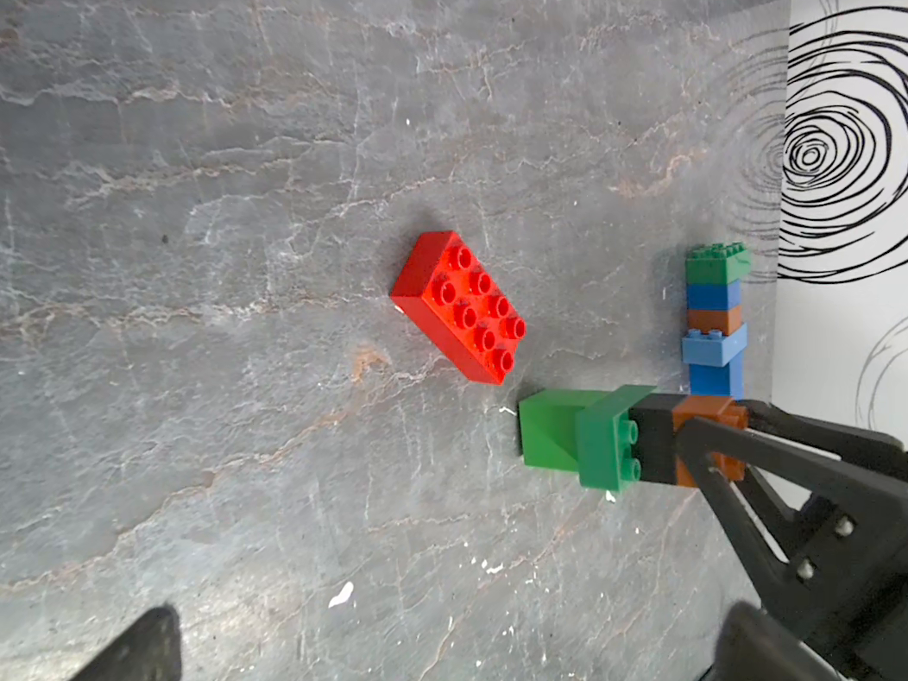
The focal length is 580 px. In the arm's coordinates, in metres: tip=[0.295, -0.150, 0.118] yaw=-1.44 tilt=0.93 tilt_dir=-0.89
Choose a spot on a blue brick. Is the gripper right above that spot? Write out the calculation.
Blue brick: pixel (706, 298)
Going straight down, the gripper lands at: (157, 479)
Offset right in the picture ≈ 0.418 m
Offset up in the picture ≈ 0.038 m
Picture right, in the arm's axes = (cos(yaw), sin(yaw)) = (cos(-1.44), sin(-1.44)) = (0.130, -0.991)
Picture up, in the arm's axes = (-sin(yaw), cos(yaw)) = (0.991, 0.130)
Move = offset right · picture right + offset up · picture up = 0.418 · (0.130, -0.991) + 0.038 · (0.991, 0.130) = (0.092, -0.409) m
Goal = tip + move = (0.295, -0.150) + (0.092, -0.409) = (0.387, -0.559) m
Length of the move = √(0.092² + (-0.409)²) = 0.419 m
Lined up (within 0.02 m)? 0.419 ≥ 0.02, so no
